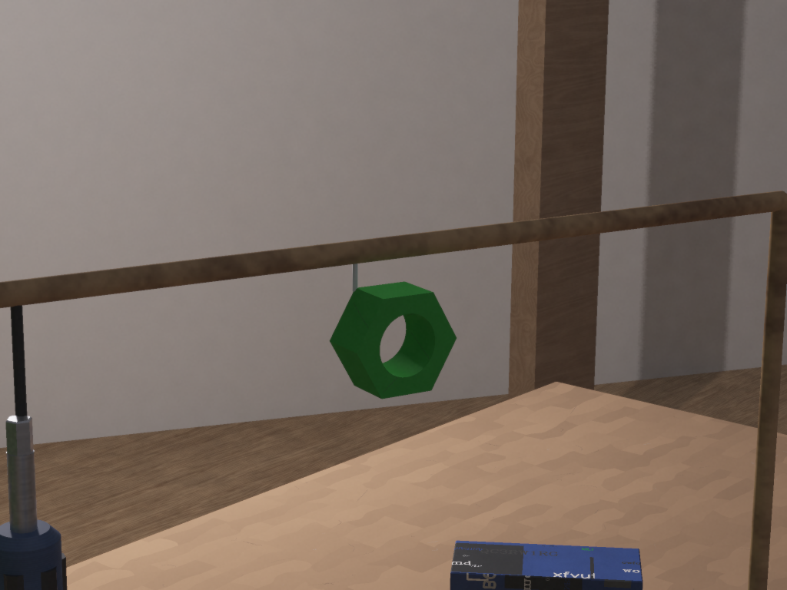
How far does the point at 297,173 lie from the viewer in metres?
3.66

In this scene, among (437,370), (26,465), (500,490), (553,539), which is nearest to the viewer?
(26,465)

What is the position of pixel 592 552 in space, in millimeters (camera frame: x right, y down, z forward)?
(140, 181, 1216)

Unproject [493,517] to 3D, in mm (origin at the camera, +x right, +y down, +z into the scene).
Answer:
(86, 191, 1485)

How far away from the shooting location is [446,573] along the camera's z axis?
53.79 inches

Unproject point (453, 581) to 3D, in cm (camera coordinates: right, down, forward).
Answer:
(4.1, 19.5, 118.1)

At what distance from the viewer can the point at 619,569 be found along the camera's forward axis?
1187mm

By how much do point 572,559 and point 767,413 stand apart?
0.57 m

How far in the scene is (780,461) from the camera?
5.357 ft

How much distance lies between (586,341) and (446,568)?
1.98 meters

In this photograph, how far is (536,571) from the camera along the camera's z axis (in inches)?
46.57

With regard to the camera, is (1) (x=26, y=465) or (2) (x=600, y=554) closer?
(1) (x=26, y=465)

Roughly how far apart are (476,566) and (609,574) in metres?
0.09

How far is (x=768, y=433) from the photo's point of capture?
0.65 metres

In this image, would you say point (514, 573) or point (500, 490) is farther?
point (500, 490)

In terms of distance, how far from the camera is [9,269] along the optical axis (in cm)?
349.0

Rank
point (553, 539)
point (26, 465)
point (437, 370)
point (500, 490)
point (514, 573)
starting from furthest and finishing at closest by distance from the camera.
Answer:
point (500, 490), point (553, 539), point (514, 573), point (437, 370), point (26, 465)

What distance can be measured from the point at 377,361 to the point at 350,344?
0.033ft

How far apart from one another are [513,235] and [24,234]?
9.912ft

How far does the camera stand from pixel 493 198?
3.84m

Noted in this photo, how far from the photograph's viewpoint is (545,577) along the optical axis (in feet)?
3.85

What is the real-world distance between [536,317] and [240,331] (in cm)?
78.4

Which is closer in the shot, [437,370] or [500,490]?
[437,370]
